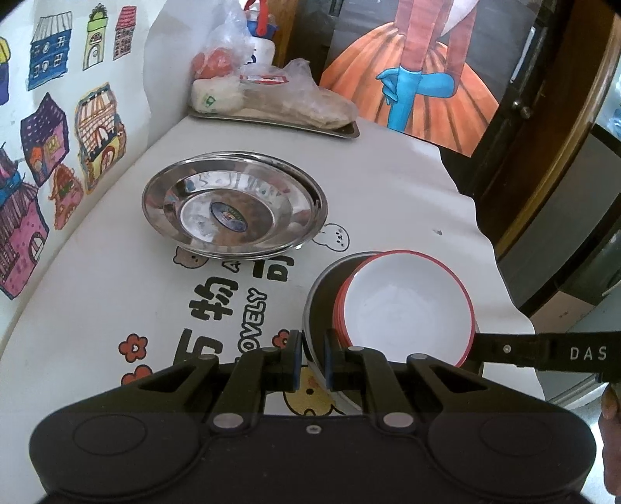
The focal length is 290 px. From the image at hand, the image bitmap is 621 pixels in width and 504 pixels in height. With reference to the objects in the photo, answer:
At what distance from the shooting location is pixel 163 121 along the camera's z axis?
35.5 cm

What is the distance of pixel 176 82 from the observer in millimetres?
354

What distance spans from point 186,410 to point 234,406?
1.3 centimetres

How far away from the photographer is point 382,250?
0.29m

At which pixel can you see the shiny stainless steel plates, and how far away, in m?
[233, 211], 0.269 m

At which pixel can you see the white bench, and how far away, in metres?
[388, 186], 0.392 metres

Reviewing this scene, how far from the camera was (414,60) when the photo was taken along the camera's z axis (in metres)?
0.67

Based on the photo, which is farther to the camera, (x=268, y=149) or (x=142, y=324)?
(x=268, y=149)

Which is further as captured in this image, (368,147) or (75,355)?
(368,147)

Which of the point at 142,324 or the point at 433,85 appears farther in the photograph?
the point at 433,85

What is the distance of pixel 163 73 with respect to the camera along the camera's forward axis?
0.997 ft

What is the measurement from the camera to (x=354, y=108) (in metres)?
0.49

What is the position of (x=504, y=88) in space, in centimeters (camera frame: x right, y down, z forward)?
(65.5, -61.5, 68.5)

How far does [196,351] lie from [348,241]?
0.18 m

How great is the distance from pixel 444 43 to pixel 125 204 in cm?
92.4

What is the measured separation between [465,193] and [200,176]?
3.536 ft

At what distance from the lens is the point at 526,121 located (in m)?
0.73

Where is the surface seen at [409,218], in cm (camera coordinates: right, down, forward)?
(12.2, -6.2, 34.9)

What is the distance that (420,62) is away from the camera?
67.1 cm

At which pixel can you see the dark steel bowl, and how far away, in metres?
[322,310], 0.164 metres
